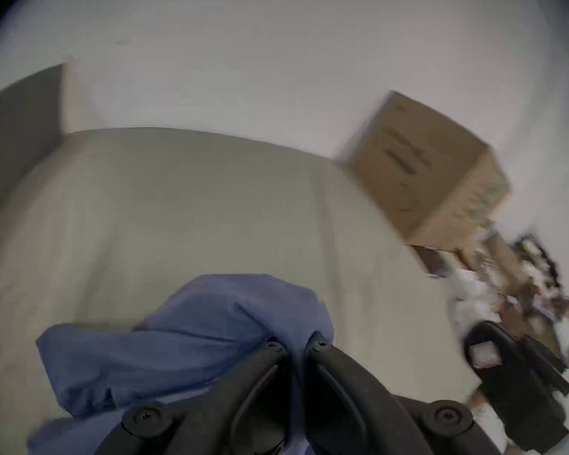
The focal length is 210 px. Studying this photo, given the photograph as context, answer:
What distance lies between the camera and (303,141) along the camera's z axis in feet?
3.23

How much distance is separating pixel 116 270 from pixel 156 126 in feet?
2.40

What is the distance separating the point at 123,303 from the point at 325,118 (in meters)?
1.03

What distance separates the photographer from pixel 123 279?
0.961 ft

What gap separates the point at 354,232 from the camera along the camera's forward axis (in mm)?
641

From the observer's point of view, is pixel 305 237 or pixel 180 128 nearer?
pixel 305 237

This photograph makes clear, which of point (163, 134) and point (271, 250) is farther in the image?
point (163, 134)

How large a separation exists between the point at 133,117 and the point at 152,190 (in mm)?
530

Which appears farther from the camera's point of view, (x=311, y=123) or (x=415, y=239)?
(x=311, y=123)

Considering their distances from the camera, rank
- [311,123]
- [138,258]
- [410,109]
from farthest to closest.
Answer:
1. [311,123]
2. [410,109]
3. [138,258]

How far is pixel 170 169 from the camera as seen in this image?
1.860 feet

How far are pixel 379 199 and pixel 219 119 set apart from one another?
785 mm

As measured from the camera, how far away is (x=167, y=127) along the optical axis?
2.516 ft

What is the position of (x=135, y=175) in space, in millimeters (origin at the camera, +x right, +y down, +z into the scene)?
(-430, -160, 499)

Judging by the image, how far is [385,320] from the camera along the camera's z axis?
42.3 centimetres

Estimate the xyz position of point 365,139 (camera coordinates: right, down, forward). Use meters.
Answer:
(0.416, -0.468, 0.985)

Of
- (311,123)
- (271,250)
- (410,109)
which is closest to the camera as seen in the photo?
(271,250)

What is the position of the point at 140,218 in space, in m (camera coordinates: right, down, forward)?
(-0.324, -0.027, 0.400)

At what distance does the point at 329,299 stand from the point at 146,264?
374 millimetres

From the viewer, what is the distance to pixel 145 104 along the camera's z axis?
657mm

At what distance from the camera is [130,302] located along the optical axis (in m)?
0.27

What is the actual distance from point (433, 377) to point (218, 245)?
606mm

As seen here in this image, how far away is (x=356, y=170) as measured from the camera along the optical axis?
3.371 feet
